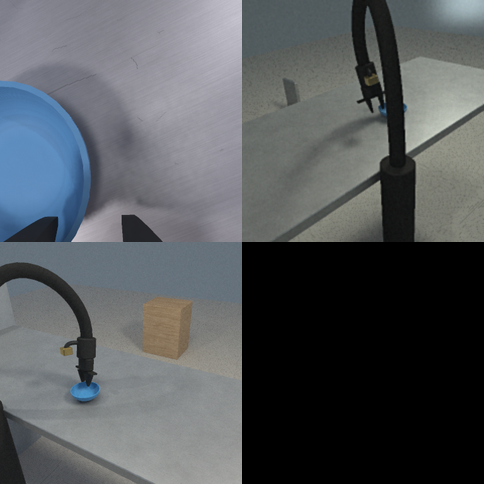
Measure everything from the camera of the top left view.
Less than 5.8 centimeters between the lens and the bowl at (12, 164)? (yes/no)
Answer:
no
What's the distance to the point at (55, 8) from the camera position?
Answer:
~14.2 centimeters
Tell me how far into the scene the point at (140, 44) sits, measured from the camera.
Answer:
~13.4 centimeters
